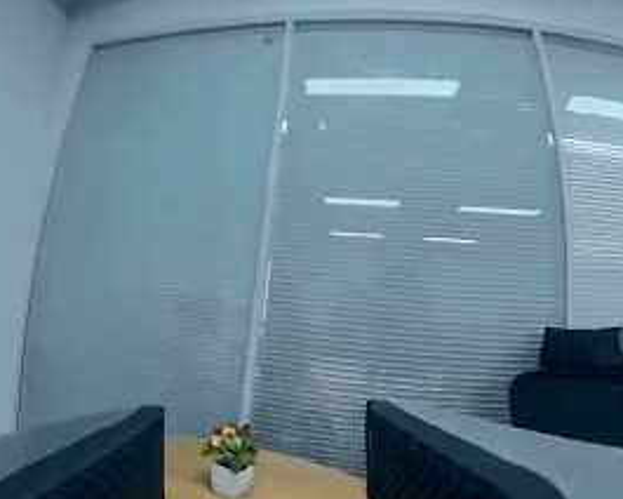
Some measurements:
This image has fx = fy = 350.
Prompt: Give the depth of the surface at column 67, row 38 relative to the camera.
(A) 7.7 ft (B) 3.8 ft (C) 5.4 ft
Response: C

Prompt: The surface at column 546, row 41 nearer to the lens than the surface at column 95, row 22?
(A) No (B) Yes
Response: B

Prompt: More than 2 ft between the camera and the surface at column 287, row 415?
(A) Yes (B) No
Response: A

Prompt: Estimate the camera's range to the surface at column 358, row 27.
(A) 2.2 ft (B) 1.0 ft (C) 4.8 ft (D) 0.5 ft
Response: C

Prompt: Determine the distance from the surface at column 546, row 41 to the surface at column 95, row 22.
(A) 8.0 ft (B) 3.9 ft
Response: A

